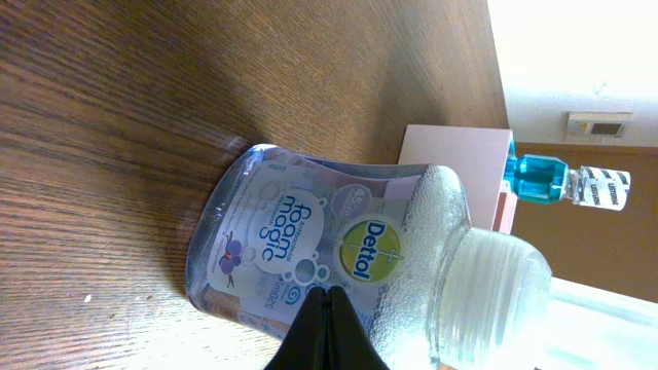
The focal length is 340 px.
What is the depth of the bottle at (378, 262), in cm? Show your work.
True size: about 13.4 cm
Edges: (192, 237), (549, 285)
Size in the image = sqrt((549 - 192)^2 + (285 - 237)^2) = 360 px
Distance = focal length * true size / size in the image = 340 * 13.4 / 360 = 12.7 cm
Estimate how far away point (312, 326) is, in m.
0.069
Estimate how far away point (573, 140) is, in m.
0.942
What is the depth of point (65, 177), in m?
0.105
